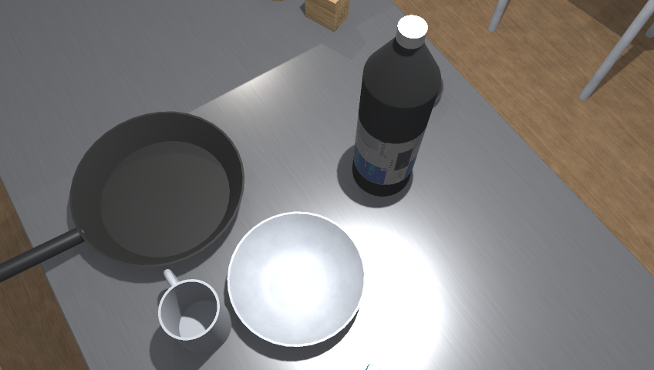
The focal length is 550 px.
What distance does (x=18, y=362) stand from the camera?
138.1cm

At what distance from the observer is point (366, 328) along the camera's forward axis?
0.721 m

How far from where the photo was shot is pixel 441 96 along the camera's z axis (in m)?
0.882

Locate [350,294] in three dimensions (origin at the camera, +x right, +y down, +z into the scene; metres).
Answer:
(0.031, 0.144, 0.719)

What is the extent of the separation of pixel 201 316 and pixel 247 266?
8.8cm

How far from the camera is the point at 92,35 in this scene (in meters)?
0.929

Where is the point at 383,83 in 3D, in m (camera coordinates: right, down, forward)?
(0.061, -0.109, 0.587)

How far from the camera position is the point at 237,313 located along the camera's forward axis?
688 millimetres

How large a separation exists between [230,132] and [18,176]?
320 millimetres

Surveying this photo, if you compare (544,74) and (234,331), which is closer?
(234,331)

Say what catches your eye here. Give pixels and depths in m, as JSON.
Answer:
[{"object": "mug", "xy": [193, 314], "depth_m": 0.722}, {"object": "pan", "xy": [149, 193], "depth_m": 0.798}, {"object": "bowl", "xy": [296, 279], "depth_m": 0.745}, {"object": "bottle", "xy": [394, 109], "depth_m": 0.599}]

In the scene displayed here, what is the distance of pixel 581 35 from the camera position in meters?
1.862

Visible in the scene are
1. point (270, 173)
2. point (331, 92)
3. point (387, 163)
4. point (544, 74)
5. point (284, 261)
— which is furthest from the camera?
point (544, 74)

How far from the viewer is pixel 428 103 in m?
0.605

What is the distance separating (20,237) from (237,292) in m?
1.100

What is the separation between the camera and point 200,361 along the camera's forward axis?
2.298ft

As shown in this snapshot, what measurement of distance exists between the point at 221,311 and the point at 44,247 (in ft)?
0.850

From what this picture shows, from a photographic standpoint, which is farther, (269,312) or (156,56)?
(156,56)
